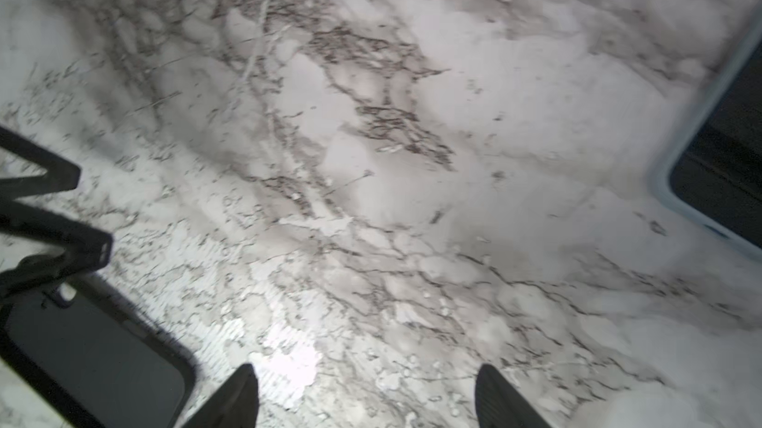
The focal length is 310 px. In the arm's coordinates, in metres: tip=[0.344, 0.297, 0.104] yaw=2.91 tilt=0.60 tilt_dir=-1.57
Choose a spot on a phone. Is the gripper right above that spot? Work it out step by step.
Phone: at (717, 184)
Spot straight below the gripper: (387, 315)
Offset right in the picture ≈ 0.166 m
Offset up in the picture ≈ 0.067 m
Picture right, in the arm's axes = (cos(yaw), sin(yaw)) = (cos(2.91), sin(2.91)) = (-0.973, 0.230)
Picture up, in the arm's axes = (-sin(yaw), cos(yaw)) = (-0.230, -0.973)
Move = offset right · picture right + offset up · picture up = 0.166 · (-0.973, 0.230) + 0.067 · (-0.230, -0.973) = (-0.177, -0.027) m
Target = tip + move = (0.344, 0.297) + (-0.177, -0.027) = (0.167, 0.270) m
Distance to move = √((-0.177)² + (-0.027)²) = 0.179 m
Lined up (within 0.02 m)? 0.179 ≥ 0.02, so no
